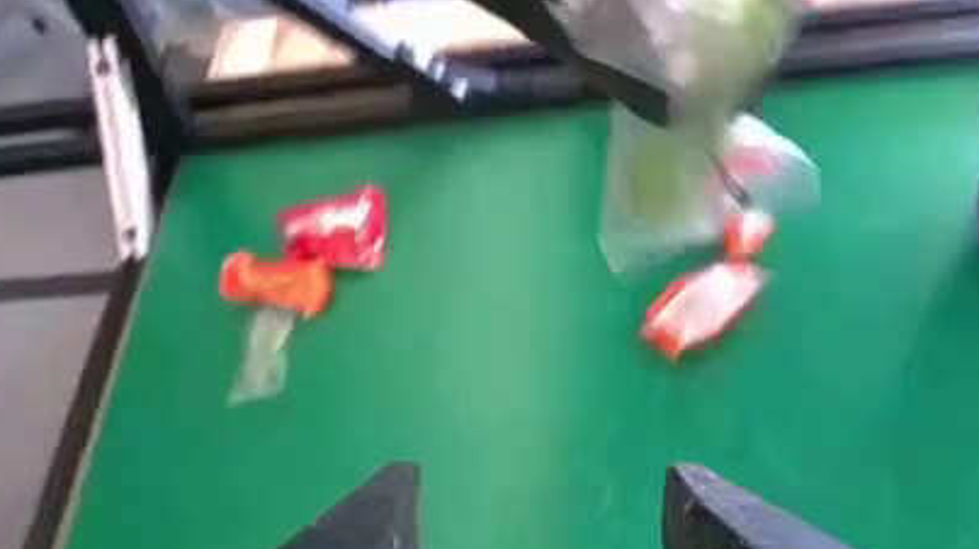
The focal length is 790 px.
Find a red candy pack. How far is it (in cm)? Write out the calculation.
Location: (331, 229)
Edge pixels: (280, 228), (385, 228)
Apparent span = 385 − 280 = 105 px
True span ≈ 7.2 cm
Depth = focal length × true span ÷ apparent span = 790 × 7.2 ÷ 105 = 54.2 cm
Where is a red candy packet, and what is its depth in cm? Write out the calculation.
Location: (710, 295)
Edge pixels: (678, 279), (724, 326)
Apparent span = √((724 − 678)² + (326 − 279)²) = 66 px
True span ≈ 3.9 cm
Depth = focal length × true span ÷ apparent span = 790 × 3.9 ÷ 66 = 46.7 cm
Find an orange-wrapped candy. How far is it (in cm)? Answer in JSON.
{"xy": [283, 283], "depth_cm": 51.2}
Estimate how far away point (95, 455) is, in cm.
47.2
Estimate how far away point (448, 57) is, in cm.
62.8
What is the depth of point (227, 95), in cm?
64.9
